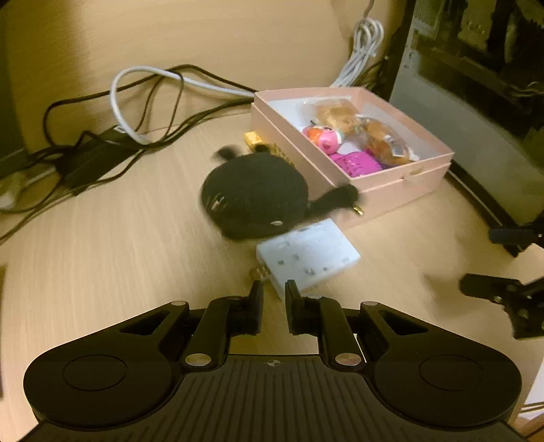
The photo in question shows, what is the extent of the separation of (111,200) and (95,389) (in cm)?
25.5

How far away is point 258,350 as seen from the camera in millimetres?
167

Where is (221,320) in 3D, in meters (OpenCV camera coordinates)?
(-0.017, 0.032, 0.081)

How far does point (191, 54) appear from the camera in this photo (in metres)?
0.286

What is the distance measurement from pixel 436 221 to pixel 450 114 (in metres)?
0.183

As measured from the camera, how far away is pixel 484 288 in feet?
0.431

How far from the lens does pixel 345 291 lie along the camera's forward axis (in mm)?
206

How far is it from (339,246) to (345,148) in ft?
0.616

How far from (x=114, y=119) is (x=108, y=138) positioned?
58 mm

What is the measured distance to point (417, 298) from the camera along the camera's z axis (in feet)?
0.672

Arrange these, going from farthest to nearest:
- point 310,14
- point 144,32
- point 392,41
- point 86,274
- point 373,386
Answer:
point 392,41 > point 310,14 > point 144,32 > point 86,274 > point 373,386

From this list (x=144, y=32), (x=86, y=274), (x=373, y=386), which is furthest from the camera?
(x=144, y=32)

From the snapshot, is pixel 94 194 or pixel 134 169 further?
pixel 134 169

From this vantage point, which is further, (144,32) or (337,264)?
(144,32)

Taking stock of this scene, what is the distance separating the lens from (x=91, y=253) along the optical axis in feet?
0.652

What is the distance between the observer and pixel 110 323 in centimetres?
16.1

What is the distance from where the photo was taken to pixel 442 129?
0.323 metres

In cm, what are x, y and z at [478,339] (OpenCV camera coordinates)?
(20.3, 11.4, 17.4)

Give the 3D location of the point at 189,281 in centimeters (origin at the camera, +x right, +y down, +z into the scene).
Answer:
(-6.8, 4.6, 19.8)

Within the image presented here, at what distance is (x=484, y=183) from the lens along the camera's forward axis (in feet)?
0.921

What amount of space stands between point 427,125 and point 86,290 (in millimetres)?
502

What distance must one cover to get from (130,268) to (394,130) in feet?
1.201

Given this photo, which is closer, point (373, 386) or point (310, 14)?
point (373, 386)
